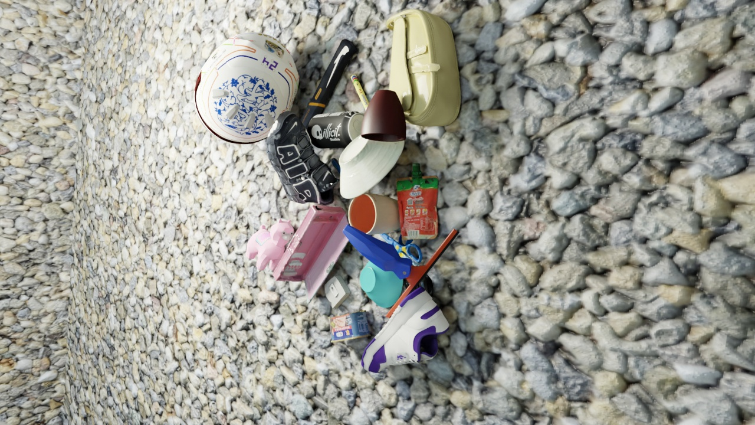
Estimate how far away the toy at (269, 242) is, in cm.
142.2
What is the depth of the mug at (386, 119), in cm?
105.0
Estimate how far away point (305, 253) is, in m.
1.22
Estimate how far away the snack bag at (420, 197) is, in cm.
108.8
